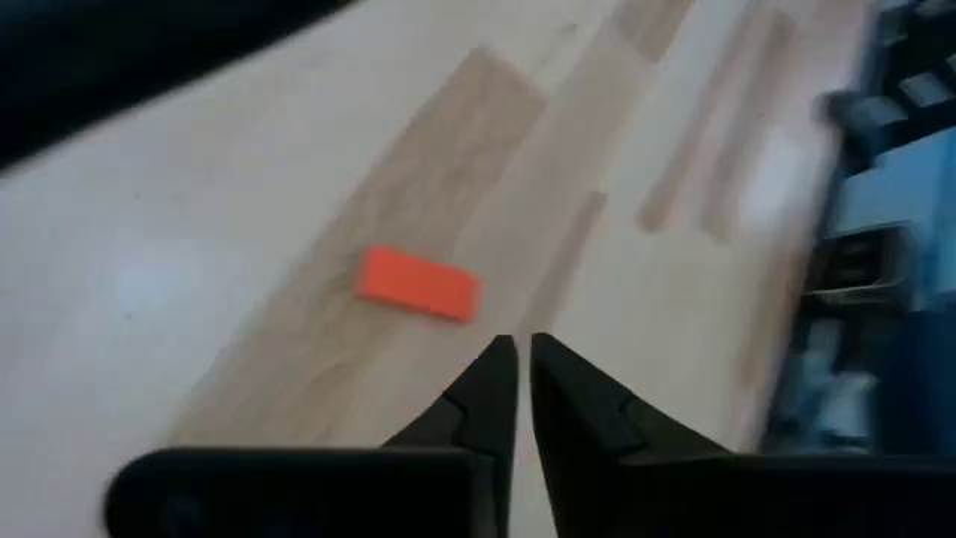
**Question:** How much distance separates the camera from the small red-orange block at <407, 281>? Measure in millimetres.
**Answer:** 197 mm

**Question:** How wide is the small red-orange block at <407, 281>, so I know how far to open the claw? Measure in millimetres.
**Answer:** 21 mm

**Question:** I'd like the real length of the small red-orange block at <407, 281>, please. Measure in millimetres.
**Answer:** 50 mm

